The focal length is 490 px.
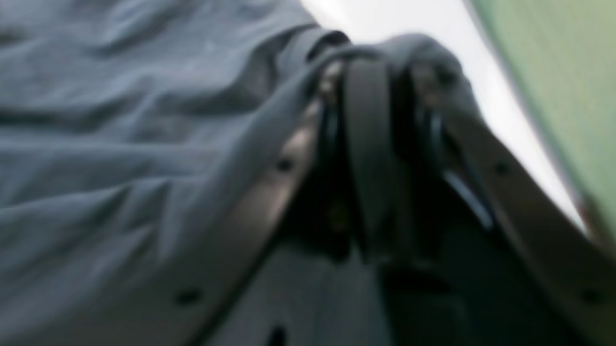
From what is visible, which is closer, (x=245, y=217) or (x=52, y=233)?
(x=245, y=217)

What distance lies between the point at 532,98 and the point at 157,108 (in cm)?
24.1

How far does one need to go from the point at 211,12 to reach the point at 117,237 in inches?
6.56

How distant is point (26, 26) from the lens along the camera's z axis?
0.35 metres

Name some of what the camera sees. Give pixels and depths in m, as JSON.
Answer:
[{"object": "shirt", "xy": [50, 165], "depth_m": 0.291}]

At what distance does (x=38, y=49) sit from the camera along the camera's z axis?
34.1 cm

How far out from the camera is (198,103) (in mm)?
300

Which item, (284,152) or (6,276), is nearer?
(284,152)

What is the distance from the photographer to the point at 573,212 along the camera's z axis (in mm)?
272

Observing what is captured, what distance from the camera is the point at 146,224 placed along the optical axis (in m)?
0.27

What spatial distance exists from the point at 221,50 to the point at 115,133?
8.2 centimetres

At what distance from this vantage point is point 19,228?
10.80 inches

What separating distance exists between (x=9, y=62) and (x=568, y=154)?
0.36m

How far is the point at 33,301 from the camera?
0.26 meters

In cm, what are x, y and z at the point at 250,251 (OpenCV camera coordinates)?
(-0.7, 1.1, 7.0)

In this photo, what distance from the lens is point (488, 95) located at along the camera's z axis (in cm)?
32.0

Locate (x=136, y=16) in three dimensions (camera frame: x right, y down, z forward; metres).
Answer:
(-0.114, -0.107, 0.347)
